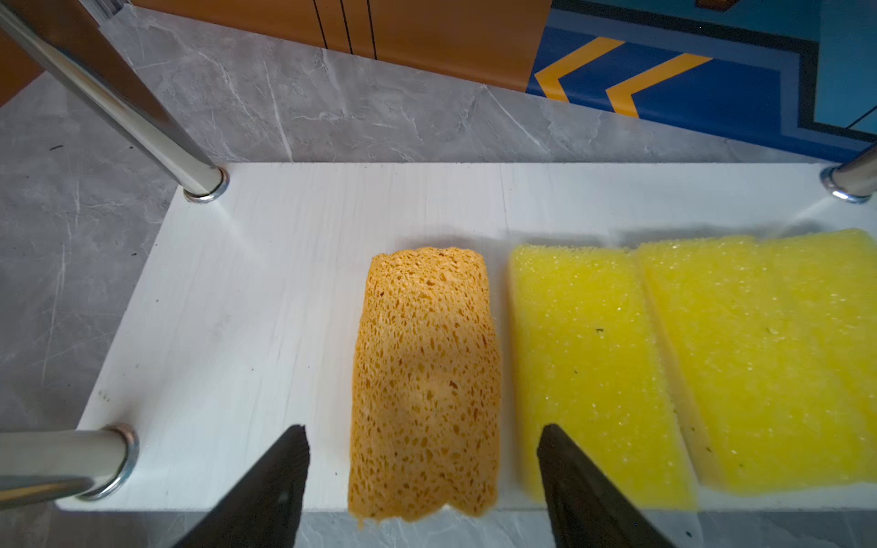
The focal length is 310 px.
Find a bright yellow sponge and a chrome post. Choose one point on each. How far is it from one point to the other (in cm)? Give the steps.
Bright yellow sponge: at (589, 373), depth ≈ 14.8 cm
Chrome post: at (71, 46), depth ≈ 13.5 cm
Difference in the image plane ≈ 27.2 cm
Depth difference = 14.8 - 13.5 = 1.3 cm
Distance = √(difference in the image plane² + depth difference²) = √(27.2² + 1.3²) = 27.2 cm
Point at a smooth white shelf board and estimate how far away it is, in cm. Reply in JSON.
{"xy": [229, 362], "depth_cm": 17.1}
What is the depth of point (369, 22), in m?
0.377
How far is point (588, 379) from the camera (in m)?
0.147
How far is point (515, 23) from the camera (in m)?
0.328
